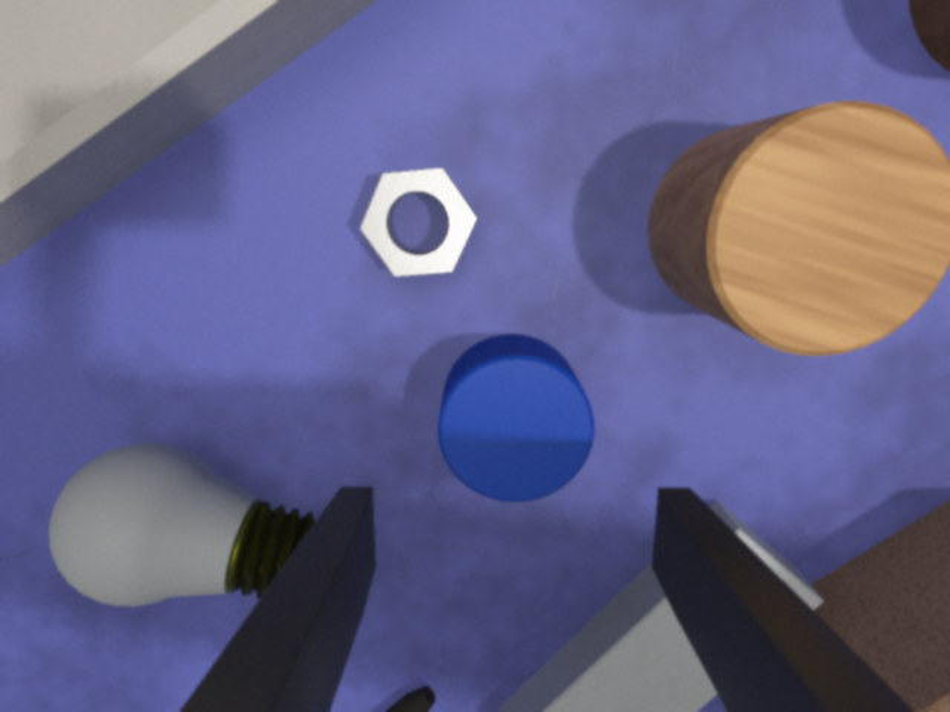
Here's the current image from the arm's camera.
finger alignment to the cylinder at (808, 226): 58 mm to the right and 64 mm up
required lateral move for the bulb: Left
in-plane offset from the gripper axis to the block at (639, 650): 40 mm to the right and 60 mm down
